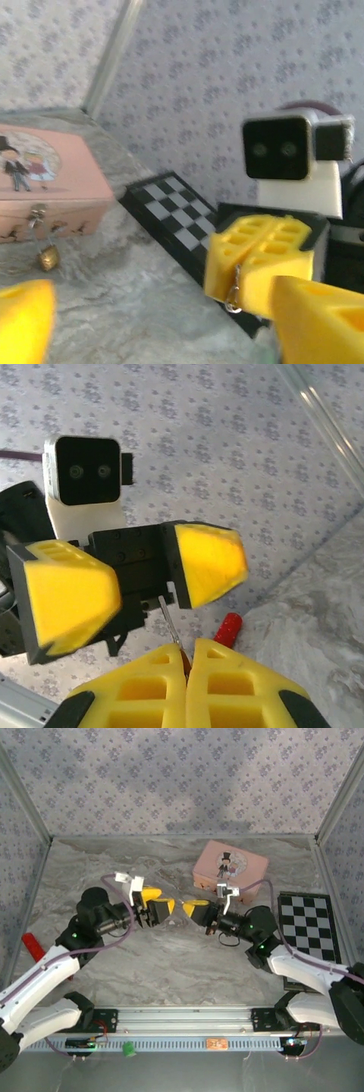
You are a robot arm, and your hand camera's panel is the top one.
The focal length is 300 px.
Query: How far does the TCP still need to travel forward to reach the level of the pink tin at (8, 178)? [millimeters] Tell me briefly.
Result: About 289 millimetres along the axis.
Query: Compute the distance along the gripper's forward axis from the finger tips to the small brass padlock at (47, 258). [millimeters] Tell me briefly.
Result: About 255 millimetres, forward only.
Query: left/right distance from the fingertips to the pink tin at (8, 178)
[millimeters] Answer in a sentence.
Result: I'd say 202 millimetres to the left.
